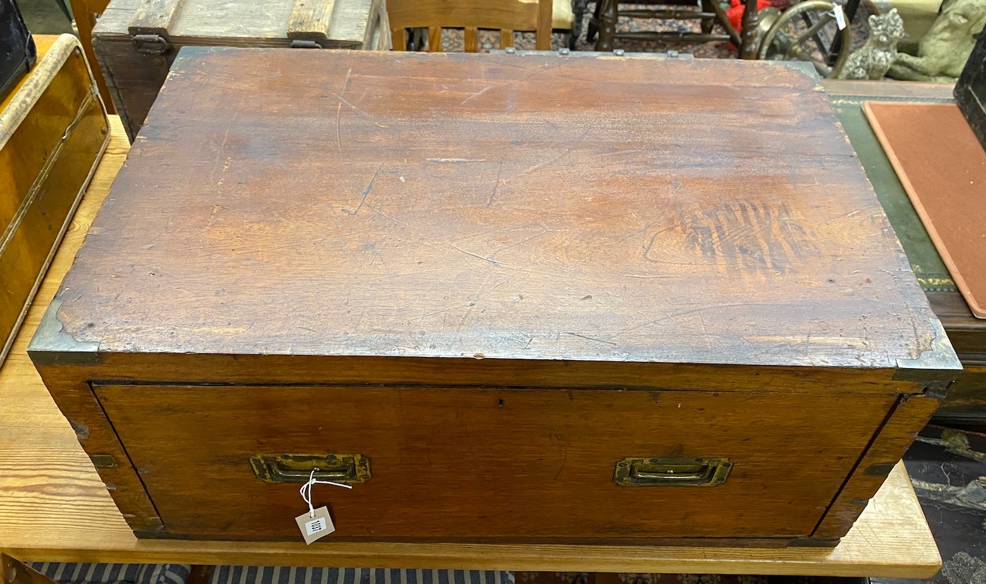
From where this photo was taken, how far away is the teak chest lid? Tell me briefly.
Somewhere near 41.8 in.
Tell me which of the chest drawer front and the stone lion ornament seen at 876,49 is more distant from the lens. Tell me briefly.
The more distant is the stone lion ornament.
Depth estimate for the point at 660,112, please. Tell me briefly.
The depth is 47.1 in.
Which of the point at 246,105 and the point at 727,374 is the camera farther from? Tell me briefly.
That would be the point at 246,105.
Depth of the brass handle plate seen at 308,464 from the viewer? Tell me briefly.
Estimated at 41.0 in.
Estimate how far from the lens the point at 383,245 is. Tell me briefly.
The depth is 40.2 in.
